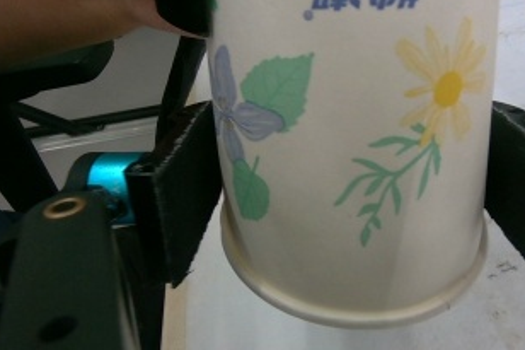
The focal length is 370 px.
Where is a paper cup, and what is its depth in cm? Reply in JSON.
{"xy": [351, 50], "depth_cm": 6.7}
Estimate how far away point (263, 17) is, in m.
0.068
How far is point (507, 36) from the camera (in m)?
0.361
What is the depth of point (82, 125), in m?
1.630
